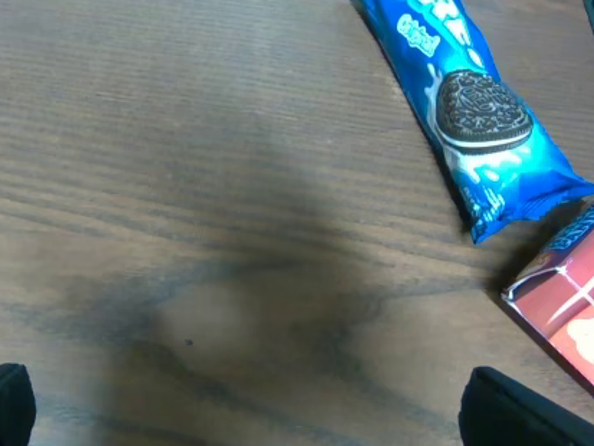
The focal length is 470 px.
### Which of the two, pixel column 288, row 187 or pixel column 567, row 276, is further from the camera?
[A] pixel column 567, row 276
[B] pixel column 288, row 187
[B]

### Find out if pixel column 541, row 134 is farther than 40 centimetres from the camera
[A] No
[B] Yes
[A]

### From this vantage point, how far off is pixel column 158, row 99?
[A] 23.7 centimetres
[B] 13.2 centimetres
[C] 42.5 centimetres
[D] 76.1 centimetres
[A]

